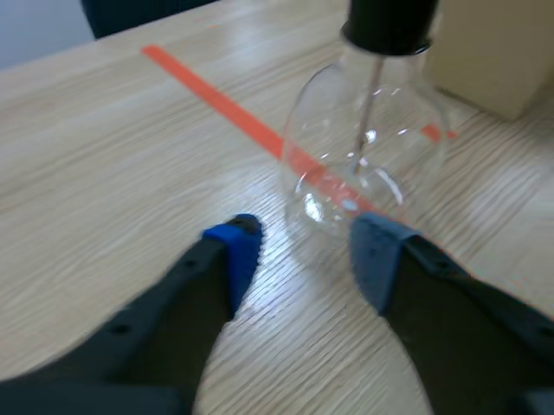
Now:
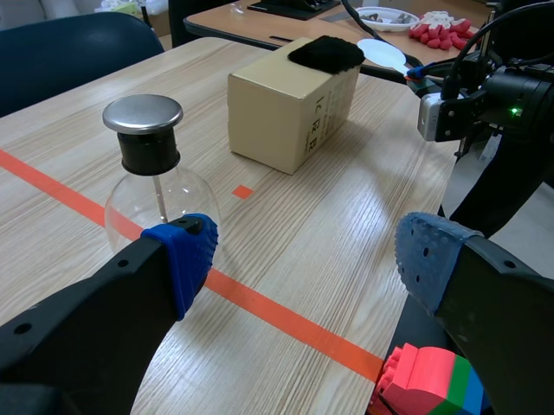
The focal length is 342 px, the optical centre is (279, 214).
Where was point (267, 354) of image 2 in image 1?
hidden
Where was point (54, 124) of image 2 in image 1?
[215, 28]
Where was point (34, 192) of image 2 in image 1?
[189, 95]
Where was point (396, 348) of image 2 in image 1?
out of view
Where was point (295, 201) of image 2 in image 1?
[521, 157]
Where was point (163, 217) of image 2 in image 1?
[379, 131]
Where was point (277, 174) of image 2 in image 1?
[488, 118]
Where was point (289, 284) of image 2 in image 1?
[518, 276]
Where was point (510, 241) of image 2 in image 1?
out of view
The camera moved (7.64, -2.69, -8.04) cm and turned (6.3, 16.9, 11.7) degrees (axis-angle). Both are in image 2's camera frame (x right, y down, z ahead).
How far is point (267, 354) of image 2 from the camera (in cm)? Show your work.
Same point in image 1: hidden, so can't triangulate
Depth by eye ≈ 26.3 cm
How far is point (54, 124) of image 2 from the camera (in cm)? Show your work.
Same point in image 1: (215, 28)
Lens distortion: small
Corrected for the turn = (215, 28) rotated by (-6.3, -16.9, -11.7) degrees = (71, 83)
Disparity in y = 83 - 124 = -41 px
Pixels from centre = 83 - 214 = -131 px
Depth = (focal length * move down - pixels from centre * move ahead) / disparity = (342 * (-2.69) - (-131) * (-8.04)) / (-41) = (-919.98 - 1053.24) / (-41) = -1973.22 / (-41) = 48.1 cm
